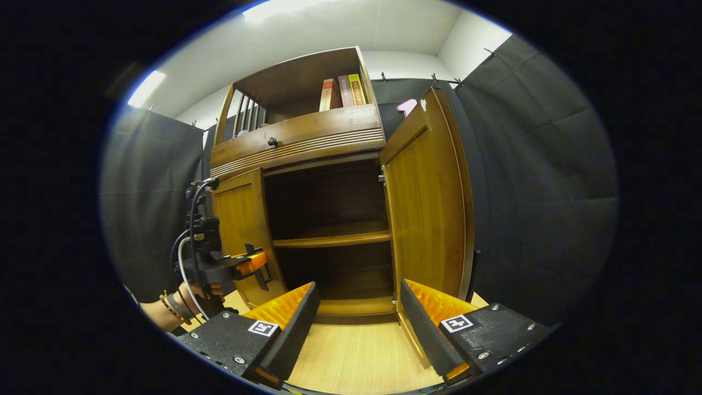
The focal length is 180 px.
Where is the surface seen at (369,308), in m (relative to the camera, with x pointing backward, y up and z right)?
(-0.498, -0.416, 0.058)

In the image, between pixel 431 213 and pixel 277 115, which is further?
pixel 277 115

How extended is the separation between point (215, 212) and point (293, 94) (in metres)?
0.781

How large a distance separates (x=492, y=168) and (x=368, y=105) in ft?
2.860

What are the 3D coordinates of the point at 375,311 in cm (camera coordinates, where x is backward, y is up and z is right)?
(-47.7, -41.6, 7.7)

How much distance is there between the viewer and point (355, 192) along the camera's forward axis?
85.0cm

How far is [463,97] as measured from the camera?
2.725 ft

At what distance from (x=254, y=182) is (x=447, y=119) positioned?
42.5cm

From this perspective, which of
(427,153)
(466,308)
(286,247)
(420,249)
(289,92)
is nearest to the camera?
(466,308)

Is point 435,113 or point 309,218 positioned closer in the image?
point 435,113

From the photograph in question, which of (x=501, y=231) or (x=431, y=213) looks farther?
(x=501, y=231)

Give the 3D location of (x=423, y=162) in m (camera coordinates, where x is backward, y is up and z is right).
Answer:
(-0.186, 0.051, 0.081)

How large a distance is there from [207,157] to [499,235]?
6.960 ft

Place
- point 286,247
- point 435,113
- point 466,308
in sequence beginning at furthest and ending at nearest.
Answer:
1. point 286,247
2. point 435,113
3. point 466,308

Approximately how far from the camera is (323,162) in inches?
17.16

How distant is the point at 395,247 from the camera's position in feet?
1.313

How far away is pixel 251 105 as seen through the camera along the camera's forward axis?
722mm

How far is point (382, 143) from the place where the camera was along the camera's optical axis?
406 mm

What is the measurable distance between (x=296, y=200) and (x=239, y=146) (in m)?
0.475

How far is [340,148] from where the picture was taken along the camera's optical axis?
41.8 cm

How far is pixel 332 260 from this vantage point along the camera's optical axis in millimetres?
876

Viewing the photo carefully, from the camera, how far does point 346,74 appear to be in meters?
0.630

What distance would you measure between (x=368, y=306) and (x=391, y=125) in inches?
39.77
